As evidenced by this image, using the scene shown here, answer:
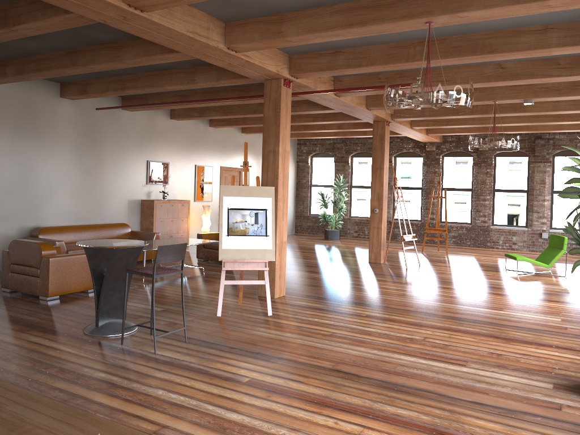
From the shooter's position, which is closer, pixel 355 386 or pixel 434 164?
pixel 355 386

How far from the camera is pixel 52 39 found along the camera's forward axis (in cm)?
652

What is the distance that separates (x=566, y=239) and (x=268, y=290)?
22.0ft

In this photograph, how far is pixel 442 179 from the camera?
49.6ft

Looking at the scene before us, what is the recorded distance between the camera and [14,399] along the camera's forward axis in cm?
225

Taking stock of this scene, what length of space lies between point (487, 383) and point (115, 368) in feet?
10.1

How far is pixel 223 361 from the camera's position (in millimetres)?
4436

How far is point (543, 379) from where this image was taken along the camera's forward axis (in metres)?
4.24

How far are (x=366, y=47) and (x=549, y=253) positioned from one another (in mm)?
6437

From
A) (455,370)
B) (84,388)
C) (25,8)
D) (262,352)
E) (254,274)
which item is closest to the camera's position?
(84,388)

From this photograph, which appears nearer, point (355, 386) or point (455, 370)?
point (355, 386)

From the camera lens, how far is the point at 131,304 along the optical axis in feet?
21.1

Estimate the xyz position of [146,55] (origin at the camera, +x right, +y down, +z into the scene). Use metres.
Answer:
(-1.79, -1.73, 6.26)

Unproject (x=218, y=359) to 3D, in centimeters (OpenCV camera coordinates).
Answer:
(-64, 147, 447)

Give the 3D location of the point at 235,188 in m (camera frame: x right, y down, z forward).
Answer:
(-0.68, -0.07, 6.35)

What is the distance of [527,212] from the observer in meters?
13.9

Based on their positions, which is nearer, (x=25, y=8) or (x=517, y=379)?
(x=517, y=379)

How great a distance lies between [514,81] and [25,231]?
328 inches

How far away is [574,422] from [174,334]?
360cm

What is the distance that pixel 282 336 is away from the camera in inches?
207

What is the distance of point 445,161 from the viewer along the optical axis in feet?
49.6

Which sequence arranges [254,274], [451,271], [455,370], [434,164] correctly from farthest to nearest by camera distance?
[434,164] > [451,271] > [254,274] > [455,370]

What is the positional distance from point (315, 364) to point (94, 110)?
7701 mm
